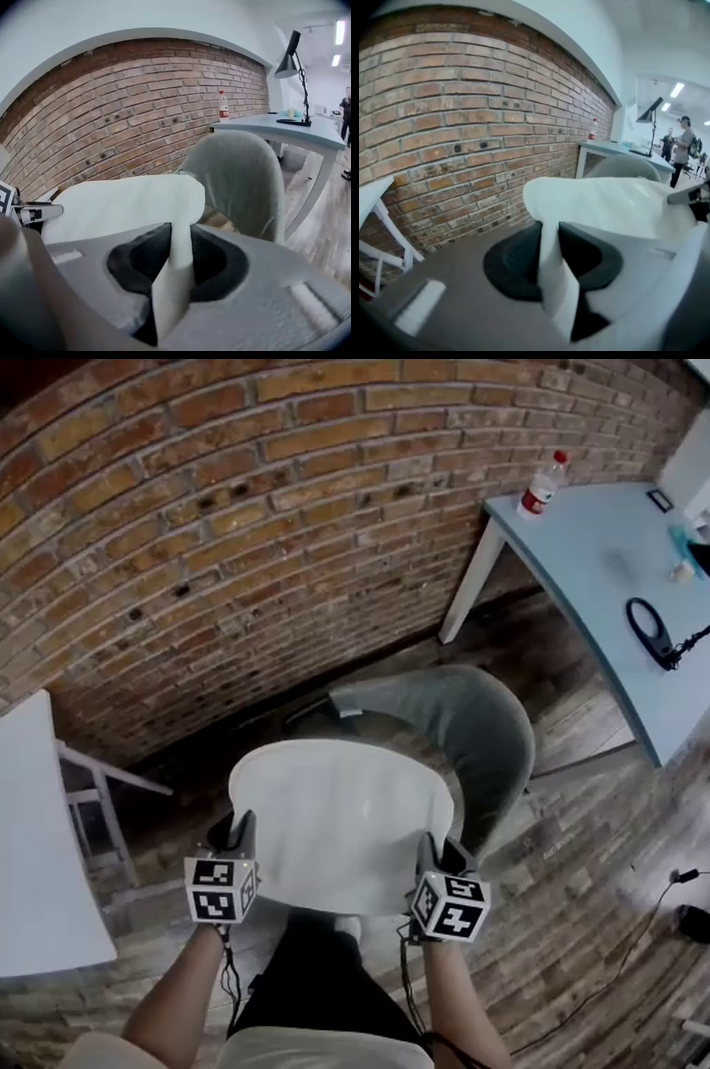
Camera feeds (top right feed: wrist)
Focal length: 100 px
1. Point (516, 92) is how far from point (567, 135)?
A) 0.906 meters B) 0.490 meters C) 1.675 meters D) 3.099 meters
B
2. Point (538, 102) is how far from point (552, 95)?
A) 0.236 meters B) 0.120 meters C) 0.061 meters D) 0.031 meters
B
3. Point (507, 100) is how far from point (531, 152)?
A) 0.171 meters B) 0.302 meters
B
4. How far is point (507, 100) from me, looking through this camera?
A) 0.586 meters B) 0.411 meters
B
